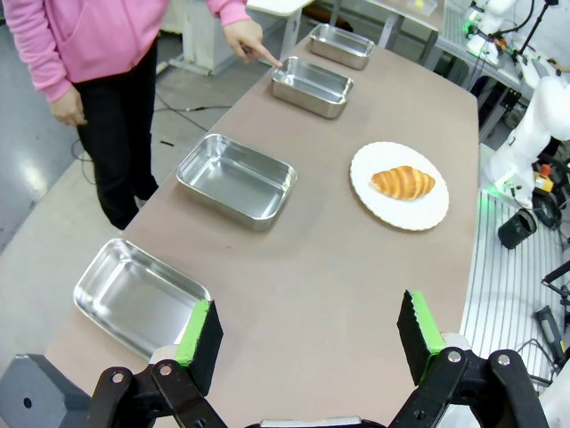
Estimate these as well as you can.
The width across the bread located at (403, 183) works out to 6.8 cm.
